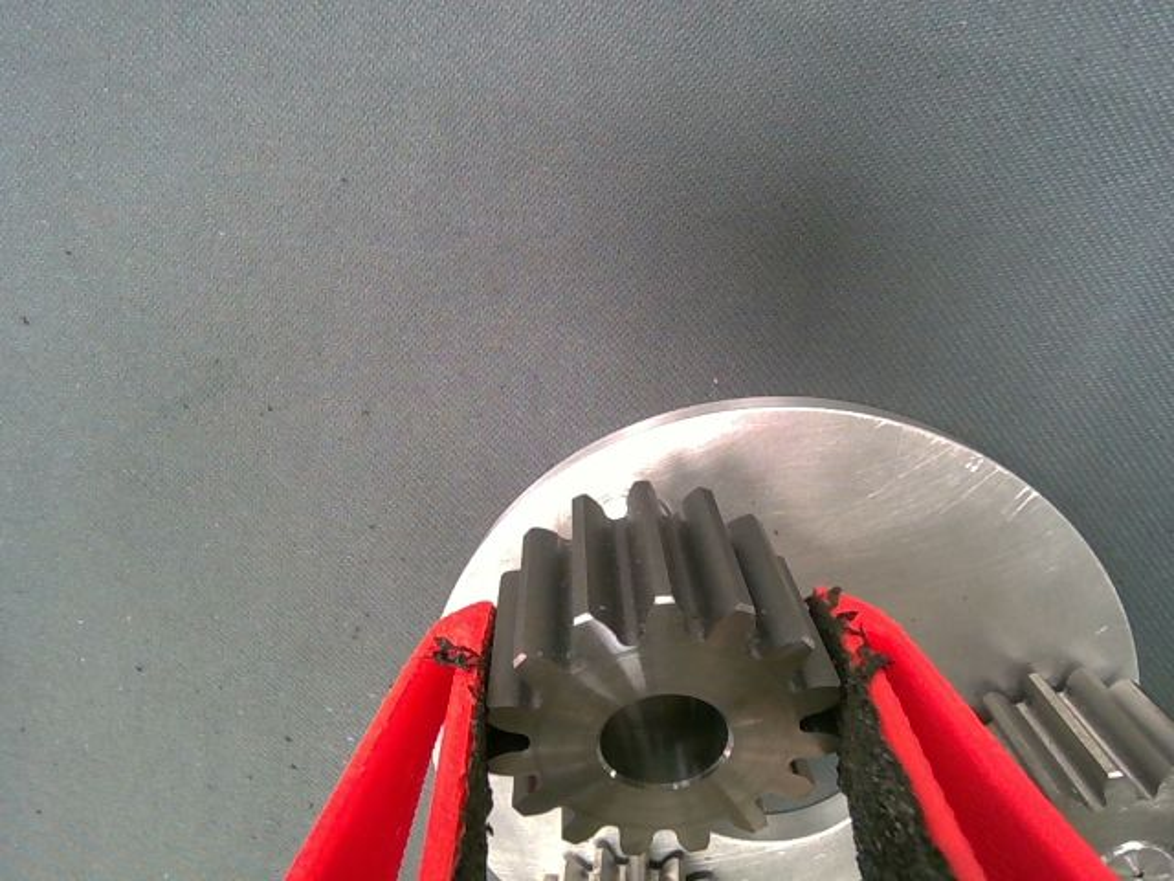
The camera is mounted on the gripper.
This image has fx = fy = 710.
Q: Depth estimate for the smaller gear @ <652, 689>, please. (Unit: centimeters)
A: 7.9 cm.
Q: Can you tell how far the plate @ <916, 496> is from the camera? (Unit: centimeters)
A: 12.5 cm.
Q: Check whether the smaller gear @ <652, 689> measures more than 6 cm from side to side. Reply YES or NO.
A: NO.
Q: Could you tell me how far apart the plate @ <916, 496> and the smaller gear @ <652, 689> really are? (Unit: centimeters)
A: 7.1 cm.
